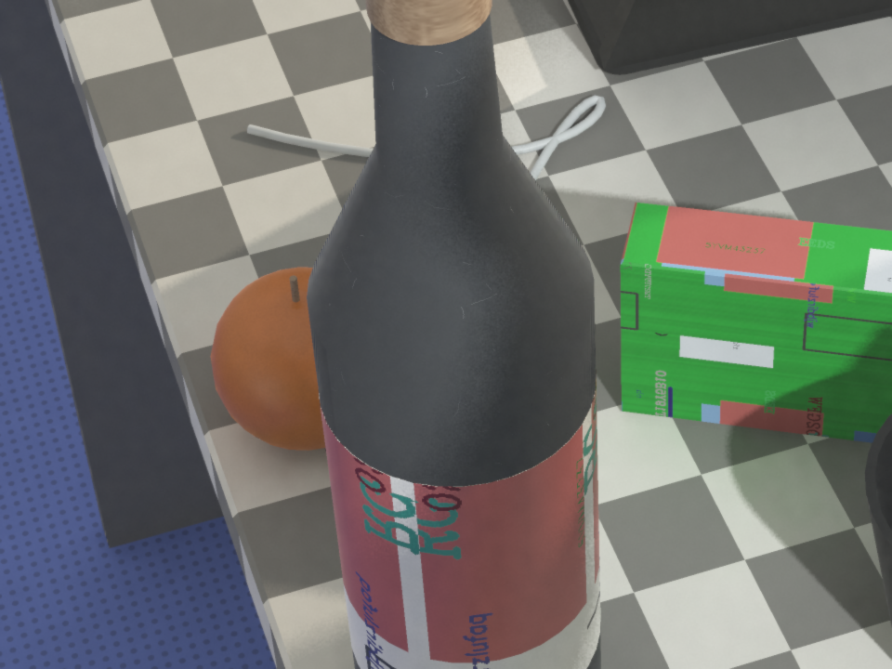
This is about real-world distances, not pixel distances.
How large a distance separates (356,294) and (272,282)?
216 mm

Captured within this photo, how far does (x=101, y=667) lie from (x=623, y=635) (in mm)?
921

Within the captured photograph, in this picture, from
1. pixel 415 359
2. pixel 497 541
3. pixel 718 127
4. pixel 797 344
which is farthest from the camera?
pixel 718 127

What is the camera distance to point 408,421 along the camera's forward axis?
0.709 m

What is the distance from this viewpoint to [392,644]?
0.789 meters

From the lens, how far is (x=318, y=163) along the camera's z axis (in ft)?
3.379

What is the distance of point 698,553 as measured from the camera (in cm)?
89.5

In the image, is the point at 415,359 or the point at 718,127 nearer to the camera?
the point at 415,359

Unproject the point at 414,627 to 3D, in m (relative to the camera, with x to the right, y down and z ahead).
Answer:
(-0.009, 0.083, 0.776)

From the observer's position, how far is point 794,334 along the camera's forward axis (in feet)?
2.924

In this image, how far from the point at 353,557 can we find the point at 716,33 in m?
0.342

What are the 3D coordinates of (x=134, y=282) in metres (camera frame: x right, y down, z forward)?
(-0.187, -0.032, 1.648)

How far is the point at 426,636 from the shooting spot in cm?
77.7

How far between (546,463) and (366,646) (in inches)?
4.15

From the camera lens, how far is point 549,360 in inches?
27.72

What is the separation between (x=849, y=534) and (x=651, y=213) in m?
0.123

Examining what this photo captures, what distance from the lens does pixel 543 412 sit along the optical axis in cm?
71.6

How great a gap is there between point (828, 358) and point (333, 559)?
0.175 metres

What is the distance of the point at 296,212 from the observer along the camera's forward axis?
39.88 inches

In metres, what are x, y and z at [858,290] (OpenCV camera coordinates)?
(0.131, -0.014, 0.871)

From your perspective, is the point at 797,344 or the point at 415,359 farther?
the point at 797,344

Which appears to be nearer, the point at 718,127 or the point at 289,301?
the point at 289,301

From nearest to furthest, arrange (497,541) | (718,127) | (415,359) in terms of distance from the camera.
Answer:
(415,359), (497,541), (718,127)
